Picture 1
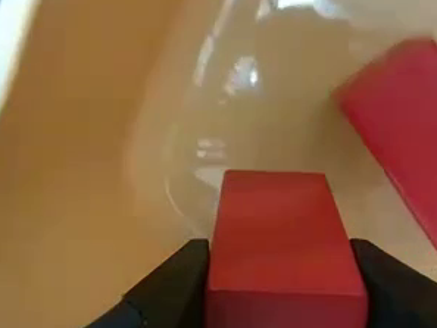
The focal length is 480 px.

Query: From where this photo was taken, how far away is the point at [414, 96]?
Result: 12.7 centimetres
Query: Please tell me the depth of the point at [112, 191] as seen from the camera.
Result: 15.1 centimetres
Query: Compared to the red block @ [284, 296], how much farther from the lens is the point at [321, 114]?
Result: 7.9 centimetres
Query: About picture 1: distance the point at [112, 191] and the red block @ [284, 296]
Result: 8.4 centimetres
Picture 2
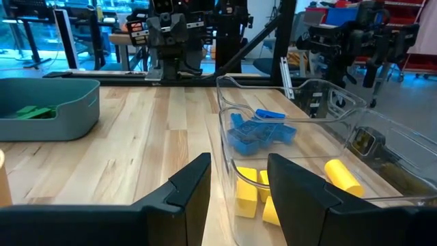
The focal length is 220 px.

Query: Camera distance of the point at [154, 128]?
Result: 37.1 centimetres
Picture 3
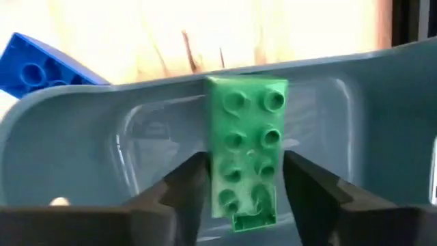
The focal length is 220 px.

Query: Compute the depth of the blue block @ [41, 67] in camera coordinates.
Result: 11.8 centimetres
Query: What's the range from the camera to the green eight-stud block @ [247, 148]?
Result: 9.6 centimetres
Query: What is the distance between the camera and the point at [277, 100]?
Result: 9.2 centimetres
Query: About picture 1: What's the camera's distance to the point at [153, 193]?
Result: 16.9 centimetres
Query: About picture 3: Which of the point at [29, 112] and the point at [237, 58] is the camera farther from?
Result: the point at [237, 58]
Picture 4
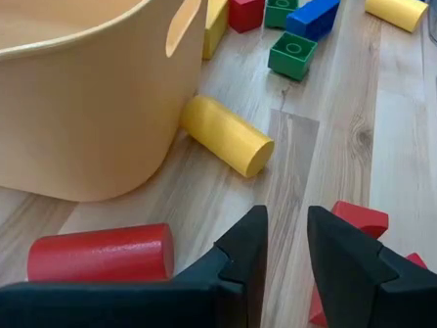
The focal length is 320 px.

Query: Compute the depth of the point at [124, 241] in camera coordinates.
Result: 16.1 centimetres
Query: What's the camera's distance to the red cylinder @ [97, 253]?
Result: 15.7 centimetres
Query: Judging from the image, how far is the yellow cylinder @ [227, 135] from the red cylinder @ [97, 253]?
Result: 10.0 centimetres
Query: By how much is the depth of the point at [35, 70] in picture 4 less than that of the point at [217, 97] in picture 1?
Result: 5.4 centimetres
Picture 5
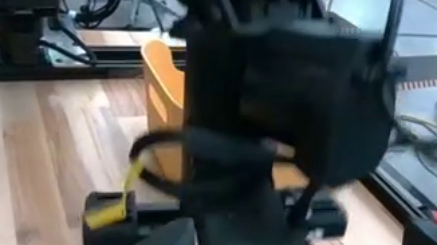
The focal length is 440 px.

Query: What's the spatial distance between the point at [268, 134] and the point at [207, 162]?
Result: 3.7 centimetres
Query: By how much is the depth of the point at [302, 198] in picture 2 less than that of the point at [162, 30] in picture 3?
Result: 7.1 centimetres
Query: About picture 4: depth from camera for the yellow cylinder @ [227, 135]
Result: 20.5 centimetres
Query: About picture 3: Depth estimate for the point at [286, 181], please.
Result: 9.6 centimetres
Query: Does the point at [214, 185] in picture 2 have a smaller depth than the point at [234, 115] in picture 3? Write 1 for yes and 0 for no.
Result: 0
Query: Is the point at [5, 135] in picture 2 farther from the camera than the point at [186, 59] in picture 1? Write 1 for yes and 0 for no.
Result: 1
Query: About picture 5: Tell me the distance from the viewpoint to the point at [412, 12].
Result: 481.5 centimetres
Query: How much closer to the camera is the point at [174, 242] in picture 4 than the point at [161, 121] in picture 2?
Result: 20.5 centimetres
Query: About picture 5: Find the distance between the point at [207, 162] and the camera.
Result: 23.4 centimetres
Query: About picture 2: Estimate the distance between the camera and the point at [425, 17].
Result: 242.1 centimetres
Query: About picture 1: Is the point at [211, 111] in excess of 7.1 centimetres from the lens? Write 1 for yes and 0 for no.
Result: 1
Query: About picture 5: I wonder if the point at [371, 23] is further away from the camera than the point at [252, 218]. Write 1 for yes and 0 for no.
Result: 1
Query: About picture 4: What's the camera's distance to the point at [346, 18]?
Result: 30.5 centimetres
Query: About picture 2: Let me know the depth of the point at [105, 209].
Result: 3.6 centimetres
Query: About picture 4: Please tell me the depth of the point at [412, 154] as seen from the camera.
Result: 21.5 centimetres
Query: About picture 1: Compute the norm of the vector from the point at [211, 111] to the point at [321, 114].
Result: 3.7 centimetres
